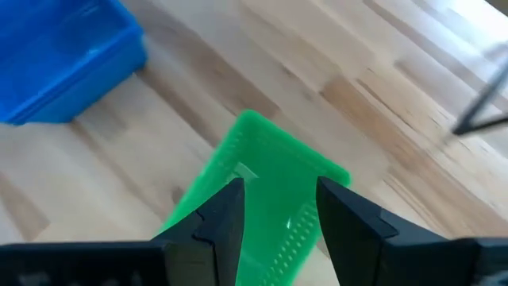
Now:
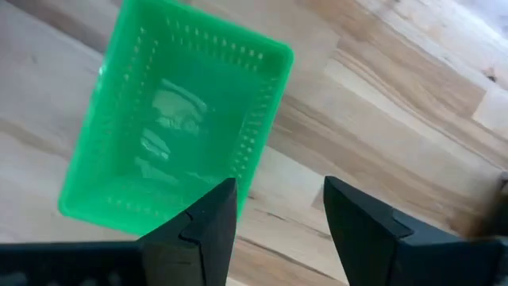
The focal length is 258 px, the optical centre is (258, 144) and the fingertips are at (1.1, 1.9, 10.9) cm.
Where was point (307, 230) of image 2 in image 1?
out of view
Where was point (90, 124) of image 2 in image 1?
[189, 195]
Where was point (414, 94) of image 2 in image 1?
[452, 223]
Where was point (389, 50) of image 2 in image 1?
[435, 184]
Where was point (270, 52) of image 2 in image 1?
[332, 171]
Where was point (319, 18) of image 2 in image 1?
[376, 145]
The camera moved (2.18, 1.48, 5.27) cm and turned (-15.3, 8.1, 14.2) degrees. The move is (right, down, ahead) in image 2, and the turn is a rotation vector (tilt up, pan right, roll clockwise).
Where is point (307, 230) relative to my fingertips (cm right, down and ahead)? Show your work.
Match in image 1: out of view, so can't triangulate
Estimated depth ≈ 26.3 cm
Right of the camera = (x - centre x) * depth / focal length = (307 - 258) * 26.3 / 258 = 5.0 cm
Down from the camera = (y - centre y) * depth / focal length = (230 - 144) * 26.3 / 258 = 8.8 cm
Offset = (right, down, depth) - fingertips = (5.0, 8.8, 26.3) - (1.1, 1.9, 10.9) = (3.9, 6.9, 15.4) cm
Between the fingers? no
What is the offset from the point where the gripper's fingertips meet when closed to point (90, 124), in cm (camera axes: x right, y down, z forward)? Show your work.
Match in image 1: (189, 195)
Lens distortion: small
With the camera's turn undone = (189, 195) rotated by (15.3, -8.1, -14.2) degrees = (157, 147)
Parallax in x = 157 - 90 = 67 px
Pixels from centre = 157 - 258 = -101 px
Depth = (focal length * move right - pixels from centre * move ahead) / parallax = (258 * 2.18 - (-101) * 5.27) / 67 = (562.44 - (-532.27)) / 67 = 1094.71 / 67 = 16.3 cm
Right of the camera ≈ -10.8 cm
Down from the camera ≈ -1.3 cm
Offset = (right, down, depth) - fingertips = (-10.8, -1.3, 16.3) - (1.1, 1.9, 10.9) = (-11.9, -3.2, 5.4) cm
Between the fingers? no
